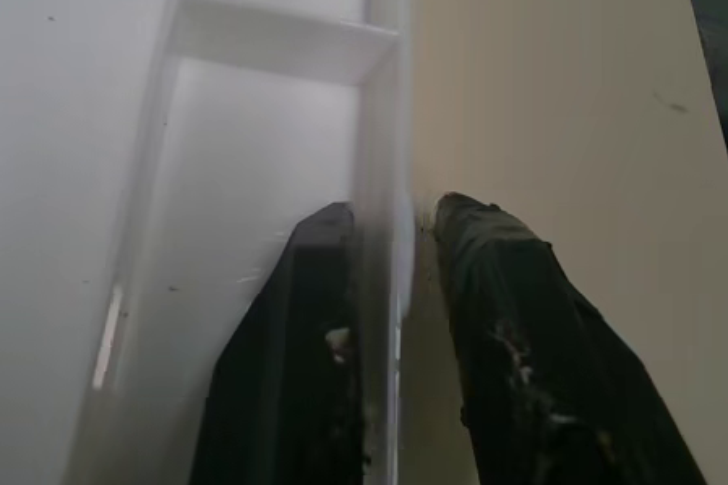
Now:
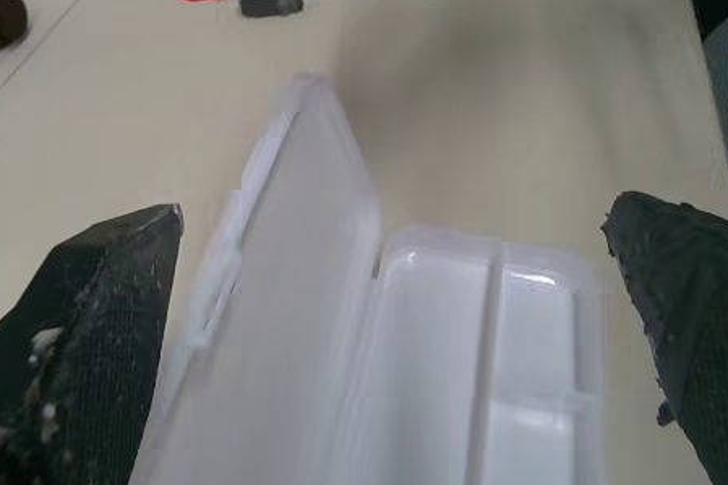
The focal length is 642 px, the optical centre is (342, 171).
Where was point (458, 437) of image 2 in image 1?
[97, 130]
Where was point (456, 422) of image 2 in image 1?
[97, 101]
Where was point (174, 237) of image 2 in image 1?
on the gripper
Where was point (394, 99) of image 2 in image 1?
out of view
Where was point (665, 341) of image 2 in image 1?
on the gripper
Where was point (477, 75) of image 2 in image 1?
out of view
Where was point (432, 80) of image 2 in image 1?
out of view
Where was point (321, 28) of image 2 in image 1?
out of view
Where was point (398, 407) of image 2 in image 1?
out of view
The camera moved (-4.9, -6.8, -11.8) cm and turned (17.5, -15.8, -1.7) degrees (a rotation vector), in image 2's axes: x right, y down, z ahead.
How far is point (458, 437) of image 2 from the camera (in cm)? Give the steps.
Match in image 1: (97, 130)
Lens distortion: small
With the camera's turn undone = (97, 130) rotated by (-17.5, 15.8, 1.7) degrees = (281, 322)
Disparity in x = 281 - 458 = -177 px
Pixels from centre = 281 - 342 = -61 px
Depth = (focal length · move right - pixels from centre · move ahead) / disparity = (642 · (-4.9) - (-61) · (-11.8)) / (-177) = (-3145.8 - 719.8) / (-177) = -3865.6 / (-177) = 21.8 cm
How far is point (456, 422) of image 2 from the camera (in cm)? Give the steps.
Match in image 1: (97, 101)
Lens distortion: small
With the camera's turn undone = (97, 101) rotated by (-17.5, 15.8, 1.7) degrees = (283, 294)
Disparity in x = 283 - 456 = -173 px
Pixels from centre = 283 - 342 = -59 px
Depth = (focal length · move right - pixels from centre · move ahead) / disparity = (642 · (-4.9) - (-59) · (-11.8)) / (-173) = (-3145.8 - 696.2) / (-173) = -3842 / (-173) = 22.2 cm
